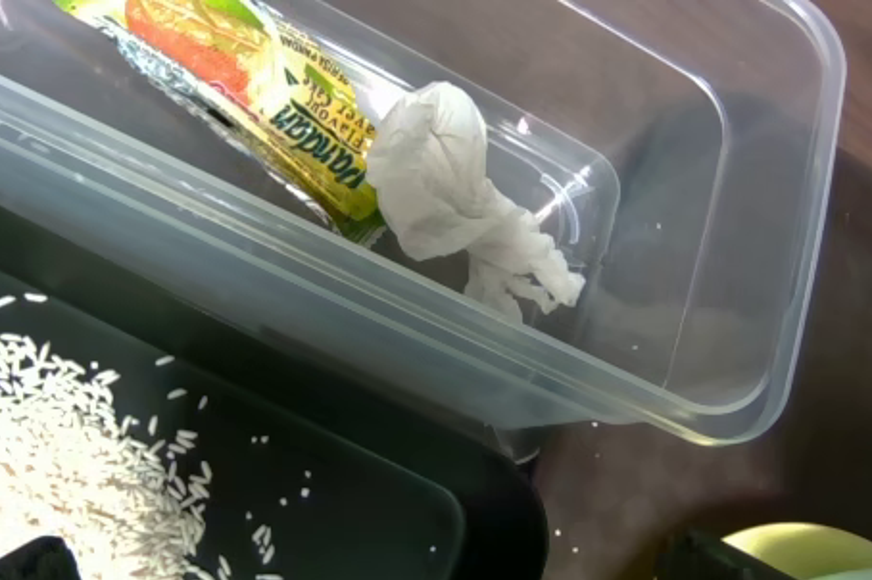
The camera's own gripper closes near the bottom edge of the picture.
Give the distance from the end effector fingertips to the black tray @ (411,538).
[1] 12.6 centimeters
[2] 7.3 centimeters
1
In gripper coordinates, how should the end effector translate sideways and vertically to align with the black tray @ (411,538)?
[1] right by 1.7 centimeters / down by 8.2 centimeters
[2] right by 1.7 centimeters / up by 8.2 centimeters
1
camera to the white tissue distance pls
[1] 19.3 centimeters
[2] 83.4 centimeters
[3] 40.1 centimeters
1
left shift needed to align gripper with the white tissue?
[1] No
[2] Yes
1
